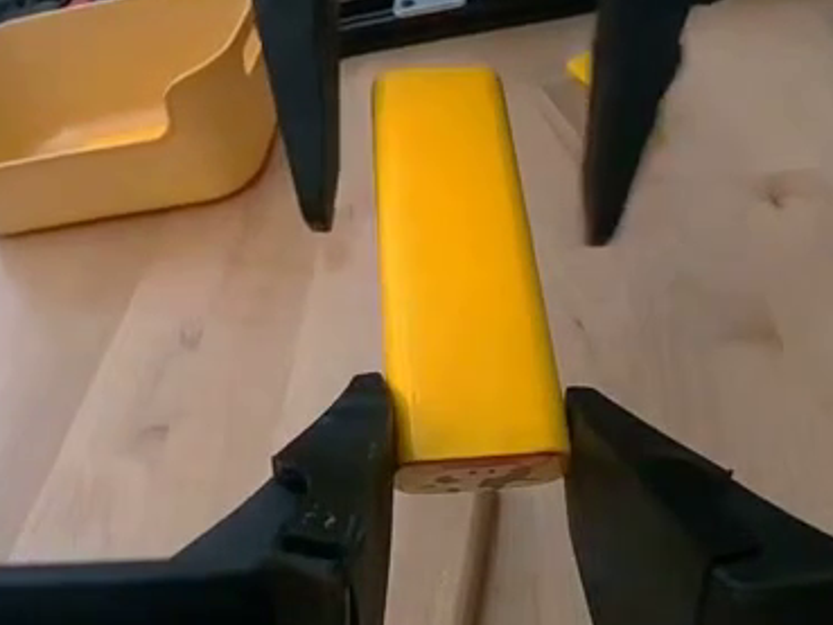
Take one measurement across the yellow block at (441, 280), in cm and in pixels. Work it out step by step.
Physical size ≈ 2.4 cm
Endpoints: (381, 287), (538, 269)
Size in the image = sqrt((538 - 381)^2 + (287 - 269)^2) = 158 px
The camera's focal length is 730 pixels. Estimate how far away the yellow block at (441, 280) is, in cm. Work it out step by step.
Depth = focal length * physical size / size in the image = 730 * 2.4 / 158 = 11.1 cm
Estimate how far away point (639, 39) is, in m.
0.128
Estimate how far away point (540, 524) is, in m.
0.231
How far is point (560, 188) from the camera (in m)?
0.355
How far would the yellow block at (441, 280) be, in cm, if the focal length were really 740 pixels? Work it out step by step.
Depth = focal length * physical size / size in the image = 740 * 2.4 / 158 = 11.2 cm
